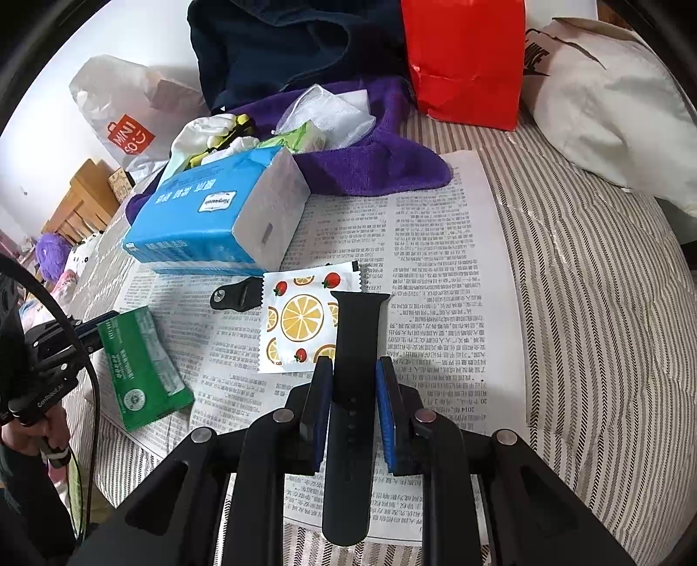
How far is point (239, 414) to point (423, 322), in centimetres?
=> Roughly 11.6 cm.
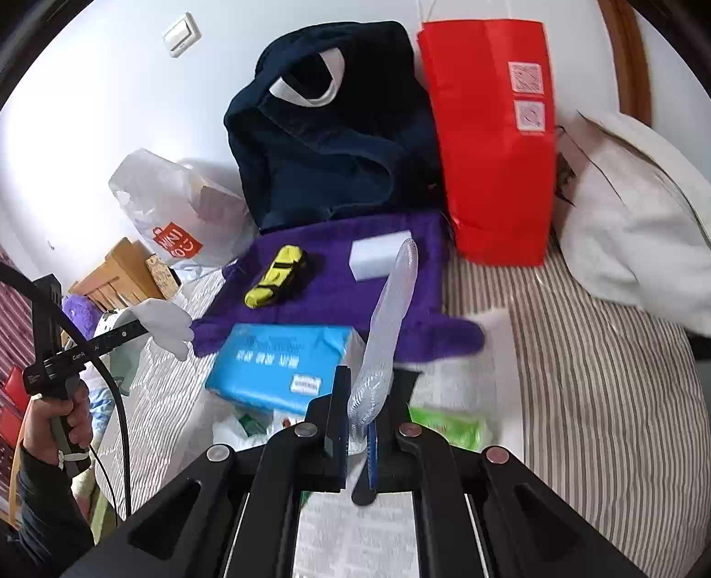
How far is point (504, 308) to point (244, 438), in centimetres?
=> Roughly 30.9 cm.
